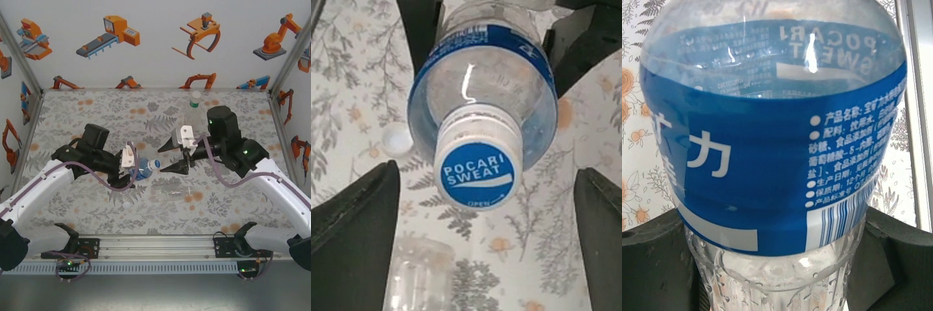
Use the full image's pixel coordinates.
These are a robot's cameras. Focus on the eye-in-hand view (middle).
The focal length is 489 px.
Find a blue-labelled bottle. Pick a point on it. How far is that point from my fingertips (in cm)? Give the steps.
Where the fingertips would meet: pixel (486, 178), depth ≈ 14.9 cm
Blue-labelled bottle: pixel (483, 88), depth ≈ 18.3 cm
Ahead = object depth - fingertip depth = 18.3 - 14.9 = 3.4 cm
Right of the fingertips ≈ -0.1 cm
Down from the fingertips ≈ -2.9 cm
Distance = sqrt(ahead^2 + right^2 + down^2) = sqrt(3.4^2 + (-0.1)^2 + (-2.9)^2) = 4.5 cm
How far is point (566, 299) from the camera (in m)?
0.438
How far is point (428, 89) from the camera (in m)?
0.192
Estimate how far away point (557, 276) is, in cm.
44.4
